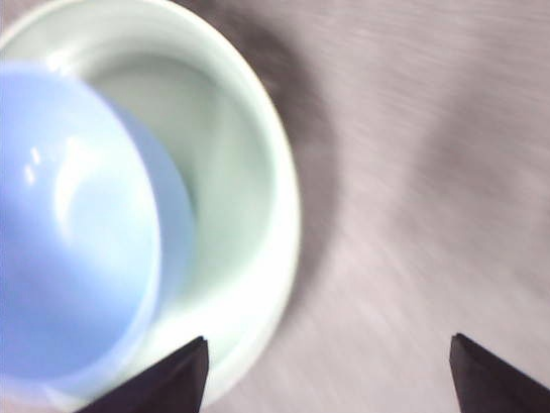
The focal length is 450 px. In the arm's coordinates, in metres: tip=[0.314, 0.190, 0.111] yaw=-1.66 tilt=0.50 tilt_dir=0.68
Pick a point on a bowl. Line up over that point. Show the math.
Bowl: pixel (97, 219)
Going straight down, the gripper lands at: (392, 307)
Offset right in the image ≈ -0.143 m
Offset up in the image ≈ 0.037 m
Image right, in the arm's axes = (cos(yaw), sin(yaw)) = (cos(-1.66), sin(-1.66)) = (-0.089, -0.996)
Image up, in the arm's axes = (-sin(yaw), cos(yaw)) = (0.996, -0.089)
Move = offset right × image right + offset up × image up = -0.143 × (-0.089, -0.996) + 0.037 × (0.996, -0.089) = (0.050, 0.139) m
Target = tip + move = (0.314, 0.190) + (0.050, 0.139) = (0.364, 0.329) m
Distance to move = √(0.050² + 0.139²) = 0.148 m
Already lined up (within 0.02 m)? 0.148 ≥ 0.02, so no
